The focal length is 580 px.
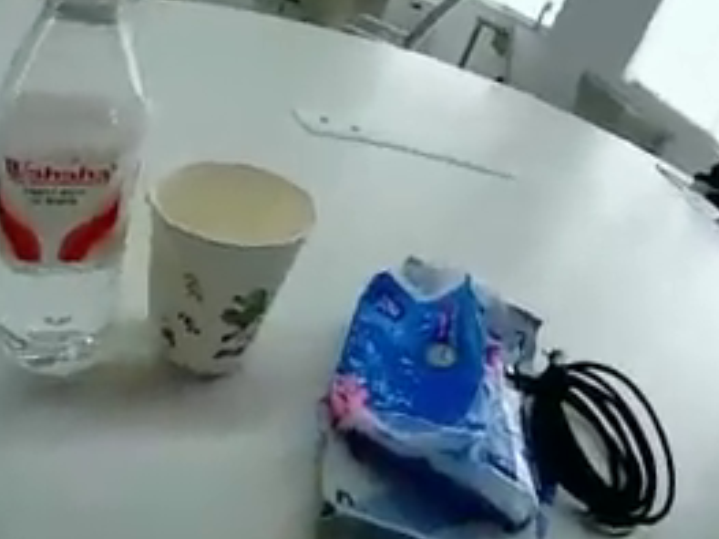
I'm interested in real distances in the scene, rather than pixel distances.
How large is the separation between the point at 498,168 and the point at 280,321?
47.6 cm

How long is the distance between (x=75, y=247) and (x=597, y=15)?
11.730 ft

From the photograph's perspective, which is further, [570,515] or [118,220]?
[570,515]

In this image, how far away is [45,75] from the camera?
15.6 cm

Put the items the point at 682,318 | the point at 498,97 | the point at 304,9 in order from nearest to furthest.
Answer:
the point at 682,318 → the point at 498,97 → the point at 304,9

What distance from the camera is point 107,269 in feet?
0.681

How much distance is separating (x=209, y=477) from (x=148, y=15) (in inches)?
31.73

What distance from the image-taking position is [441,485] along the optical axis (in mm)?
225

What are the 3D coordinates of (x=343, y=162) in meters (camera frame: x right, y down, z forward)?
(-0.013, -0.099, 0.527)

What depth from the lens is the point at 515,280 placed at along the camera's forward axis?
0.468 metres

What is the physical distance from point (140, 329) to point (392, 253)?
205 mm

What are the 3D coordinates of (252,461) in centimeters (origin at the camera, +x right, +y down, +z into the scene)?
(-4.5, 8.0, 23.2)

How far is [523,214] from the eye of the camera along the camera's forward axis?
1.989 feet

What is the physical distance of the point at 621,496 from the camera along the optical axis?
0.282 m

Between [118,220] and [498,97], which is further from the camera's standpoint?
[498,97]

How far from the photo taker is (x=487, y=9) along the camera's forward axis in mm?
3687

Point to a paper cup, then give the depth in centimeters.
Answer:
(222, 269), 21.5 centimeters

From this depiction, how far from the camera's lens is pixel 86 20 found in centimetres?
15.5
